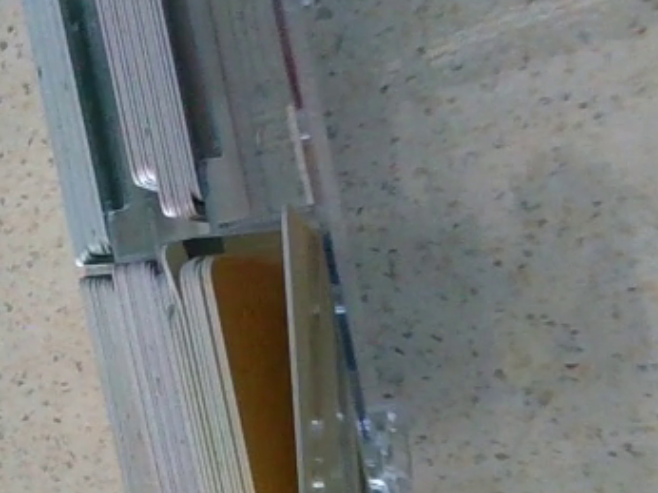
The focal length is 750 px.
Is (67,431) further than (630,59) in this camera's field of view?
Yes

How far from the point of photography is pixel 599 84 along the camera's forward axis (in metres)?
0.207

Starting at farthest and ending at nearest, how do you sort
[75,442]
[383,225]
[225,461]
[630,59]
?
1. [75,442]
2. [383,225]
3. [630,59]
4. [225,461]

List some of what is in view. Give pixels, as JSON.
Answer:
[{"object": "orange card", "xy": [255, 364]}]

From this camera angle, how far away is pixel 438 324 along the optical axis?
223 mm

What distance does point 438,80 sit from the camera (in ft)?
0.718

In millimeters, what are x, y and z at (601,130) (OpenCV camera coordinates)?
(74, -32, 207)

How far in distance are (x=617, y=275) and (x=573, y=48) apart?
0.208ft

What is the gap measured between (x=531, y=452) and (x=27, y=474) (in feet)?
0.592

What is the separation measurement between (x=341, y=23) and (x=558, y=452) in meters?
0.141

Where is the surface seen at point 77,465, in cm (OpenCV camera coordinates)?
(-9.1, 7.9, 26.2)

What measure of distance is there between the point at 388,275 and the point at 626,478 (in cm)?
8.9

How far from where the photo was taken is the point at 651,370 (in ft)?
0.679

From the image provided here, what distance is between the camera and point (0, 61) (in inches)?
10.29

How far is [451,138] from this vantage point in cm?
21.9

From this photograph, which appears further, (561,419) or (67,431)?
(67,431)

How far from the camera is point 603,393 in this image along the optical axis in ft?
0.691

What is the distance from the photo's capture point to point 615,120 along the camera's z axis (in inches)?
8.12
